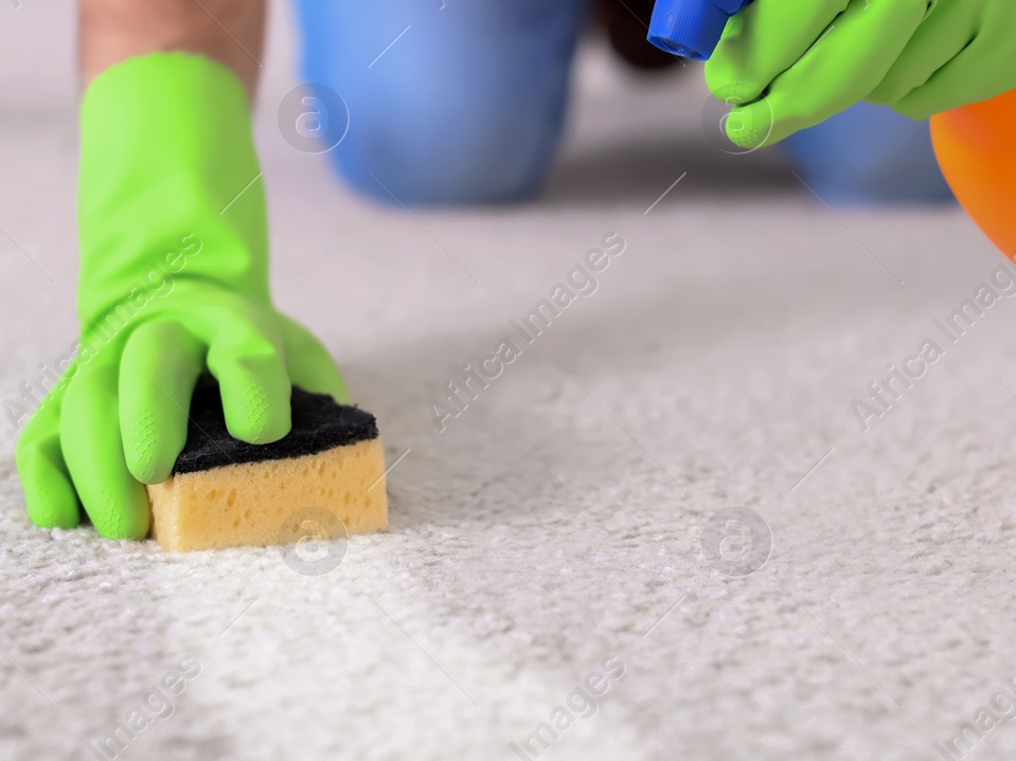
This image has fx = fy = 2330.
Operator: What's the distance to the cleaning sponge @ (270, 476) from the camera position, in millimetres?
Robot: roughly 872 mm
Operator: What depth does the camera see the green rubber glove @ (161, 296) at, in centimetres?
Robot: roughly 92.4 cm
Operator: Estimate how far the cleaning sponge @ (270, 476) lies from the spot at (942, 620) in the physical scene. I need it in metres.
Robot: roughly 0.252 m
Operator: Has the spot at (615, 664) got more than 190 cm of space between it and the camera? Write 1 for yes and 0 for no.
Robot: 0
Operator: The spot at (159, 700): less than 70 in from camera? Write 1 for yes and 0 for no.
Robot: 1
